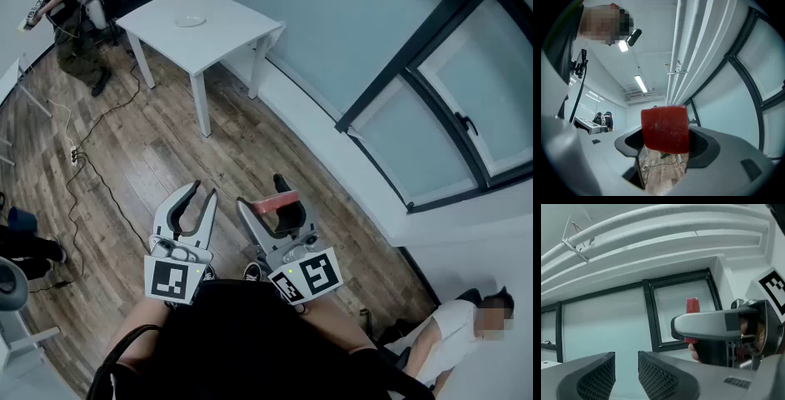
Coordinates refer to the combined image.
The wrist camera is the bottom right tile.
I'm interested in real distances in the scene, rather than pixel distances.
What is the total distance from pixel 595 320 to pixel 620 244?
3.716ft

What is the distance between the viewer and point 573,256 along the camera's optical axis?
30.36 inches

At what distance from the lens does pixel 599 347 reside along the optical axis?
46.48 inches

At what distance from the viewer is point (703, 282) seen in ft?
4.831

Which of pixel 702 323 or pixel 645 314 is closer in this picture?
pixel 702 323

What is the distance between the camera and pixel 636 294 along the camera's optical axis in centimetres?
138.8

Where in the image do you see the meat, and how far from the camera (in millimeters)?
(692,305), 144 millimeters

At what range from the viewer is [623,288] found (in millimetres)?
1371

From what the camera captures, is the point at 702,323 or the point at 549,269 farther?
the point at 549,269

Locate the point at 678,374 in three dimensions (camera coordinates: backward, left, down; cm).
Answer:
(-7.8, -1.7, 6.0)

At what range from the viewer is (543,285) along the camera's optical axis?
90.9 cm

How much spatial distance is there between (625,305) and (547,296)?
57.34 inches

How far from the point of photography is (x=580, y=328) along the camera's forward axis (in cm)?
121.8

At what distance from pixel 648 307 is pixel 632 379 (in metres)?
1.007

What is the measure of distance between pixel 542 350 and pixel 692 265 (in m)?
3.218

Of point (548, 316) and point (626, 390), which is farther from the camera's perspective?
point (548, 316)

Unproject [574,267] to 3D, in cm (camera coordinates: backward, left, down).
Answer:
(-96.7, 114.3, -49.6)

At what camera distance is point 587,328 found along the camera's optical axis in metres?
1.229
